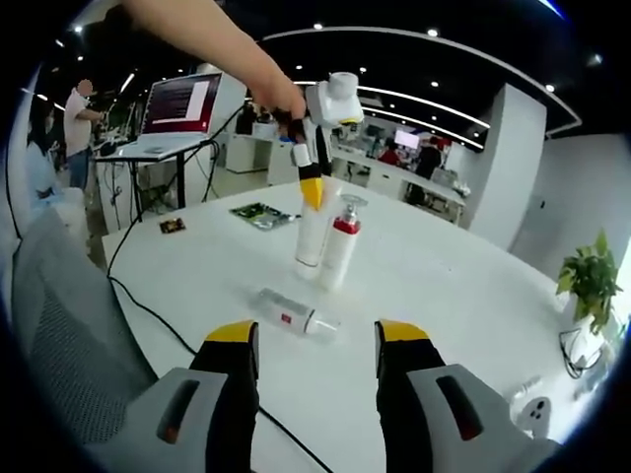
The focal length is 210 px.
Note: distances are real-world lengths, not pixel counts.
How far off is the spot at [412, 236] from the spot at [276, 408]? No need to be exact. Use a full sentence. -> distance from the spot at [276, 408] to the spot at [412, 236] is roughly 0.64 m
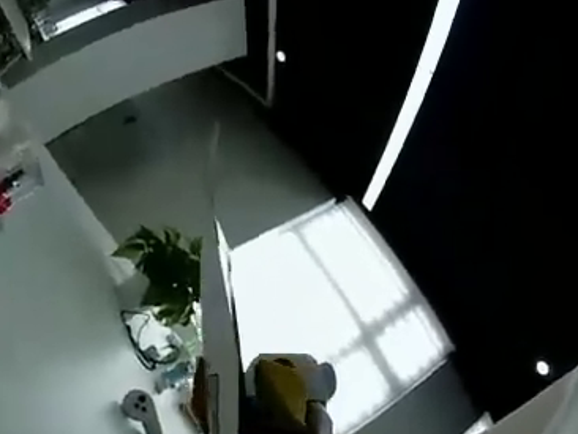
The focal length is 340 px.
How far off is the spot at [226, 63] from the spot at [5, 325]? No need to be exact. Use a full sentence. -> distance from the spot at [5, 325] to the spot at [226, 63] is roughly 3.87 m
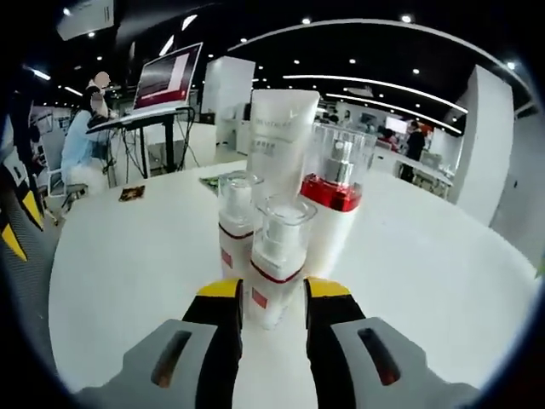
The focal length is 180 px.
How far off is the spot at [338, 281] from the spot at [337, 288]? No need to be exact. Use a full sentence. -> distance from the spot at [337, 288] to the spot at [338, 281] is roughly 0.12 m
